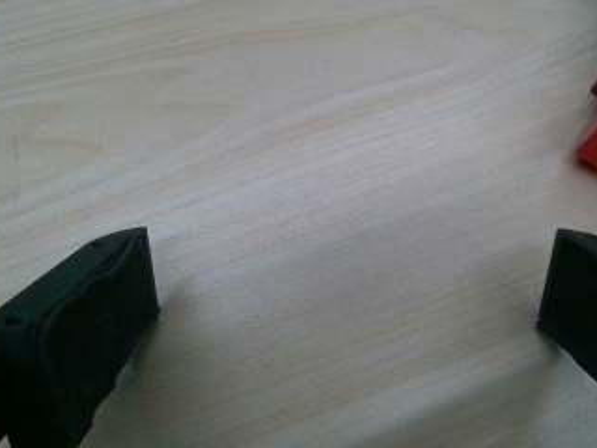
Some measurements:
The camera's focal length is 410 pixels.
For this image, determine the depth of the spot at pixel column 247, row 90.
13.1 centimeters

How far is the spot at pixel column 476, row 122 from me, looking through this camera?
12.2 centimeters

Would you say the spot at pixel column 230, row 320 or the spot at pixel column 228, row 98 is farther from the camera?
the spot at pixel column 228, row 98

